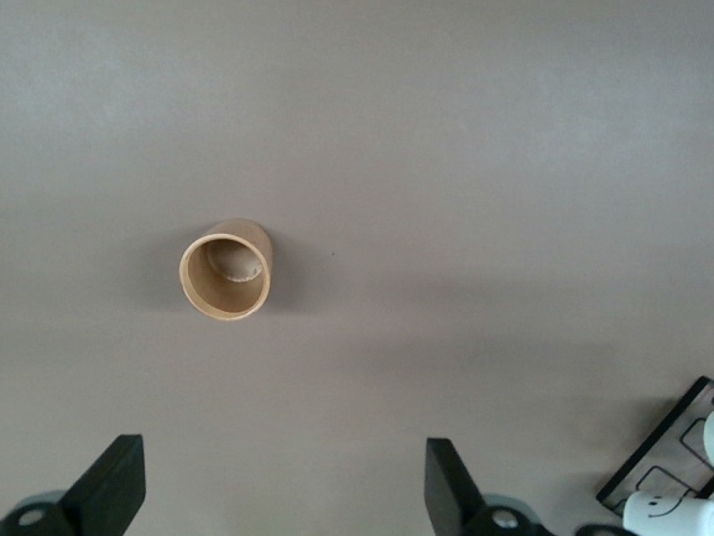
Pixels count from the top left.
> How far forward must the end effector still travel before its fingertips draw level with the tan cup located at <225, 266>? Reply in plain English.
Ignoring sideways offset, the tan cup located at <225, 266> is ahead of the fingertips along the tool axis by 380 millimetres.
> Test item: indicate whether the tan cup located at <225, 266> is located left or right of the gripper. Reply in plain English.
To reach the tan cup located at <225, 266>, the hand has to go left.
